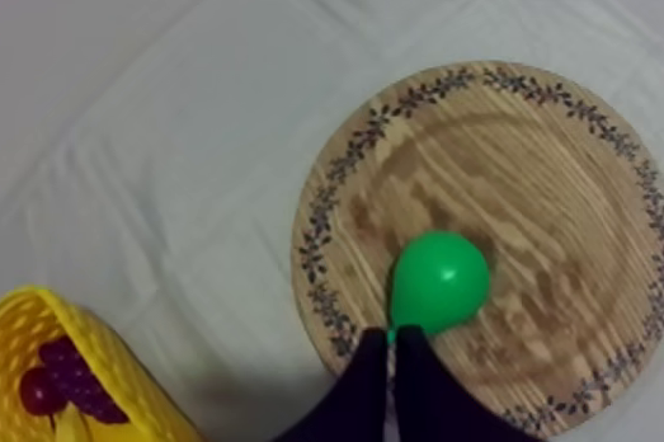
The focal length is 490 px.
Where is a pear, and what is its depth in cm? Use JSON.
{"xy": [439, 281], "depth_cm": 35.2}
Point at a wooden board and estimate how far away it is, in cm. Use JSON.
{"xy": [564, 206], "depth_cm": 40.9}
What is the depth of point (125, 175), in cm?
47.3
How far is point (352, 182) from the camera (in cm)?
43.3
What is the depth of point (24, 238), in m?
0.465
